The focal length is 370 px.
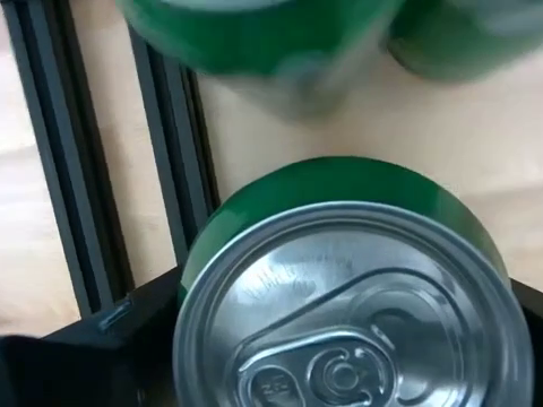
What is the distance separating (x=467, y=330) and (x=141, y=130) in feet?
0.564

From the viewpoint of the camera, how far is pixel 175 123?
180 mm

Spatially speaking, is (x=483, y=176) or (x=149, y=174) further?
(x=149, y=174)

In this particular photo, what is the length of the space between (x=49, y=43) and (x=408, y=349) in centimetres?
20.2

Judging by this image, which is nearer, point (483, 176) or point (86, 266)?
point (483, 176)

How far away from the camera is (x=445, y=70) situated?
0.141m

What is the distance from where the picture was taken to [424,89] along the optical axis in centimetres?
16.8

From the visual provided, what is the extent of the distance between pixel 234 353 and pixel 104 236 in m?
0.146

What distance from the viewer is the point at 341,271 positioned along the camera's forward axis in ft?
0.219

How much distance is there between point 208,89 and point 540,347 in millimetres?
168

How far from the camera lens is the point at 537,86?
160 mm

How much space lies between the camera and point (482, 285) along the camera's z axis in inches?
2.50

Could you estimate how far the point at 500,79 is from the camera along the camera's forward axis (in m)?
0.162

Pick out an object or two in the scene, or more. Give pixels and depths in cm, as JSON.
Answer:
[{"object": "green can", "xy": [352, 305], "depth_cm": 6.7}]

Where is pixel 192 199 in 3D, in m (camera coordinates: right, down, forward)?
(-0.039, -0.002, 0.184)

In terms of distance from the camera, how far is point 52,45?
0.179m

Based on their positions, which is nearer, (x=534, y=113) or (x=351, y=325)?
(x=351, y=325)

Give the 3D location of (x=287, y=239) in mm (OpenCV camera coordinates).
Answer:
(3, 7, 68)
